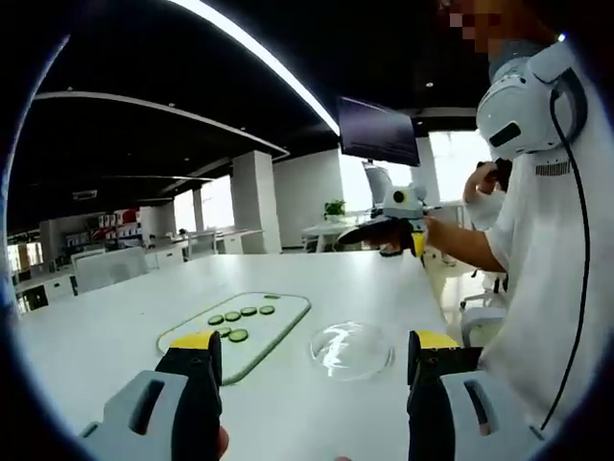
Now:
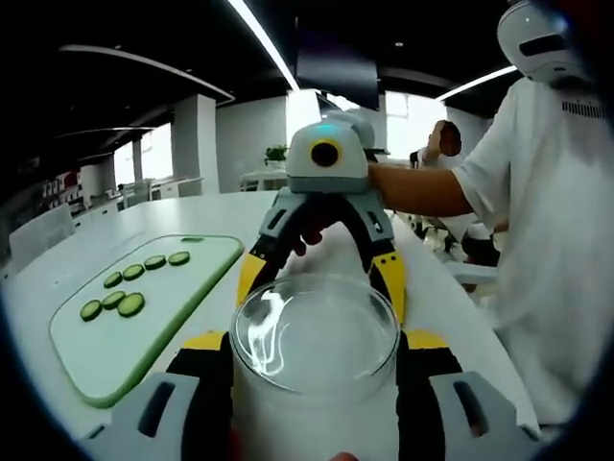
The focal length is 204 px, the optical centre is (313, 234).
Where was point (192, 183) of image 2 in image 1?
[254, 235]
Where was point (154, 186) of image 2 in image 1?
[218, 236]
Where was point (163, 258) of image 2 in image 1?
[255, 309]
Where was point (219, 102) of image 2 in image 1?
[274, 157]
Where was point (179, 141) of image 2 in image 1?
[239, 194]
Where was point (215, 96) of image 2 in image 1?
[270, 152]
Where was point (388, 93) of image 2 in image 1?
[431, 134]
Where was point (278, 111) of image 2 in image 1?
[332, 164]
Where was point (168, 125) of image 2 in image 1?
[227, 177]
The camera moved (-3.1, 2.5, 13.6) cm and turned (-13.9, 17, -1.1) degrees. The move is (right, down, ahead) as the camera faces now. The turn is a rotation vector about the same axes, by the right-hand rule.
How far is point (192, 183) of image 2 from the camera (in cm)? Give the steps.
In image 1: (254, 235)
Lens distortion: too large to triangulate
Estimated depth: about 340.3 cm
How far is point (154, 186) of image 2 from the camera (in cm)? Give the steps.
In image 1: (218, 236)
Lens distortion: too large to triangulate
Estimated depth: about 221.2 cm
